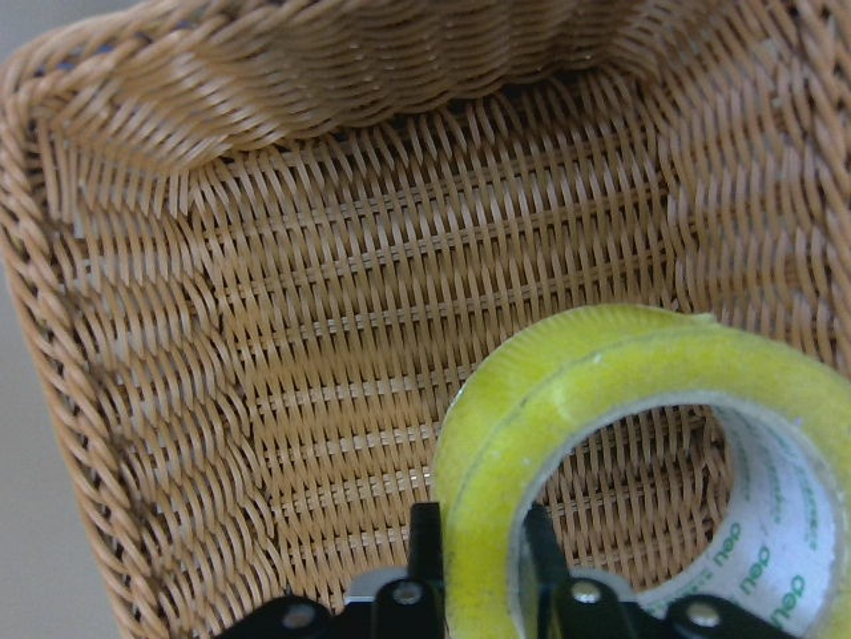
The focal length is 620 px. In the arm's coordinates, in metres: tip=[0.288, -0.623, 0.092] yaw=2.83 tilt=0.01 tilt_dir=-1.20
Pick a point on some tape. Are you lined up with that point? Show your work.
Tape: at (589, 366)
Going straight down, the gripper lands at: (476, 543)
Error right in the image ≈ 0.022 m
Error up in the image ≈ 0.050 m
Image right, in the arm's axes = (cos(yaw), sin(yaw)) = (cos(2.83), sin(2.83)) = (-0.952, 0.307)
Image up, in the arm's axes = (-sin(yaw), cos(yaw)) = (-0.307, -0.952)
Move = error right × image right + error up × image up = 0.022 × (-0.952, 0.307) + 0.050 × (-0.307, -0.952) = (-0.036, -0.041) m
New position = tip + move = (0.288, -0.623) + (-0.036, -0.041) = (0.252, -0.664) m
Length of the move = √((-0.036)² + (-0.041)²) = 0.055 m
Lined up (within 0.02 m)? 0.055 ≥ 0.02, so no
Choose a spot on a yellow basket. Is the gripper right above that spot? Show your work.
Yellow basket: at (282, 213)
Going straight down, the gripper lands at: (476, 543)
Error right in the image ≈ -0.067 m
Error up in the image ≈ 0.091 m
Image right, in the arm's axes = (cos(yaw), sin(yaw)) = (cos(2.83), sin(2.83)) = (-0.952, 0.307)
Image up, in the arm's axes = (-sin(yaw), cos(yaw)) = (-0.307, -0.952)
Move = error right × image right + error up × image up = -0.067 × (-0.952, 0.307) + 0.091 × (-0.307, -0.952) = (0.036, -0.107) m
New position = tip + move = (0.288, -0.623) + (0.036, -0.107) = (0.324, -0.730) m
Length of the move = √(0.036² + (-0.107)²) = 0.113 m
Lined up (within 0.02 m)? 0.113 ≥ 0.02, so no
